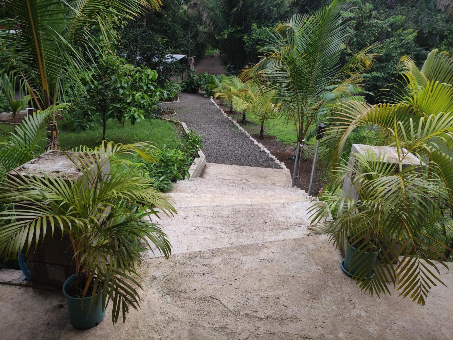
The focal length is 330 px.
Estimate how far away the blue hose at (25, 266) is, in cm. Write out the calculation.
Edge pixels: (18, 251), (27, 281)
Actual span ≈ 23.1 cm
Span in the image = sqrt((27 - 18)^2 + (281 - 251)^2) = 31 px
Distance = focal length * actual span / span in the image = 330 * 23.1 / 31 = 245.9 cm
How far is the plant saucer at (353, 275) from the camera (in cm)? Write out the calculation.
Edge pixels: (341, 260), (365, 278)
Actual span ≈ 25.8 cm
Span in the image = sqrt((365 - 341)^2 + (278 - 260)^2) = 30 px
Distance = focal length * actual span / span in the image = 330 * 25.8 / 30 = 283.8 cm
